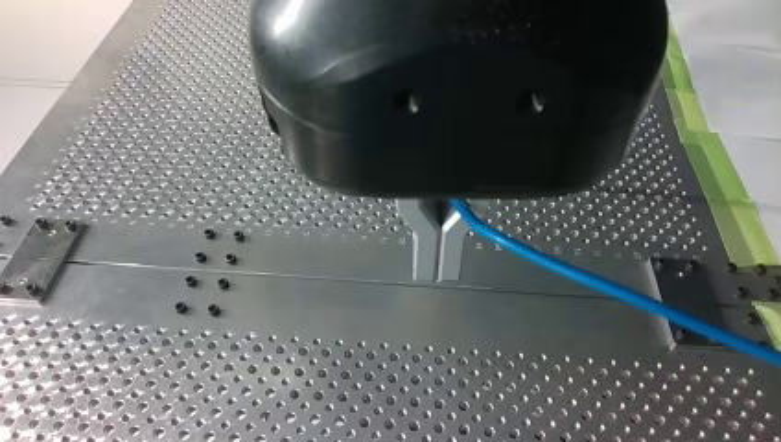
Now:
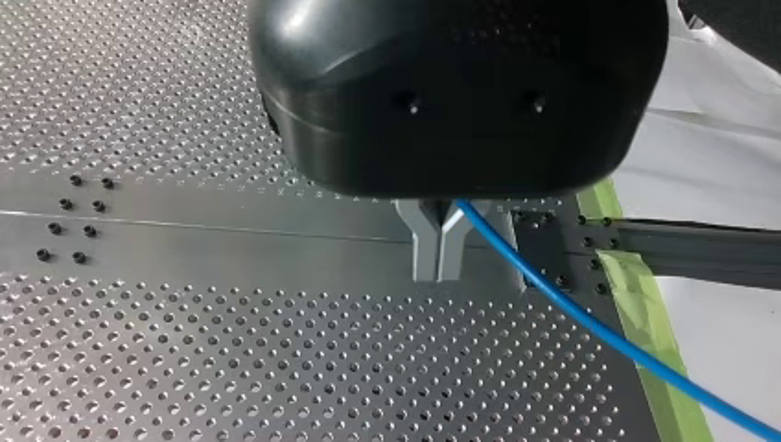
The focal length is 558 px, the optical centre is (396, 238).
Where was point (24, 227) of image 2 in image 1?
[163, 280]
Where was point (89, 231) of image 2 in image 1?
[223, 284]
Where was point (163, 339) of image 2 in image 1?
[294, 395]
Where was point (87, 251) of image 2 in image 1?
[221, 304]
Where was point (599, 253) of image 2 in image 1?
[755, 305]
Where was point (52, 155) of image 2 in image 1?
[187, 210]
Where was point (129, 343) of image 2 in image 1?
[262, 398]
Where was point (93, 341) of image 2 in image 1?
[227, 396]
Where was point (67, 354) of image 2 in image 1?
[203, 408]
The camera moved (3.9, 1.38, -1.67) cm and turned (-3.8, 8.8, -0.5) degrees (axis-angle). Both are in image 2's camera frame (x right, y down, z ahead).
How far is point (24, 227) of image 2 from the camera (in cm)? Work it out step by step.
Same point in image 1: (163, 280)
Lens distortion: small
Without the rotation = (163, 280) rotated by (3.8, -8.8, 0.5) degrees = (55, 242)
Disparity in x = 55 - 24 = 31 px
Pixels from centre = 55 - 396 = -341 px
Depth = (focal length * move right - pixels from centre * move ahead) / disparity = (558 * 3.9 - (-341) * (-1.67)) / 31 = (2176.2 - 569.47) / 31 = 1606.73 / 31 = 51.8 cm
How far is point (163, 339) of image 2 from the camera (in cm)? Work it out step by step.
Same point in image 1: (294, 395)
Lens distortion: small
Without the rotation = (294, 395) rotated by (3.8, -8.8, 0.5) degrees = (203, 360)
Disparity in x = 203 - 163 = 40 px
Pixels from centre = 203 - 396 = -193 px
Depth = (focal length * move right - pixels from centre * move ahead) / disparity = (558 * 3.9 - (-193) * (-1.67)) / 40 = (2176.2 - 322.31) / 40 = 1853.89 / 40 = 46.3 cm
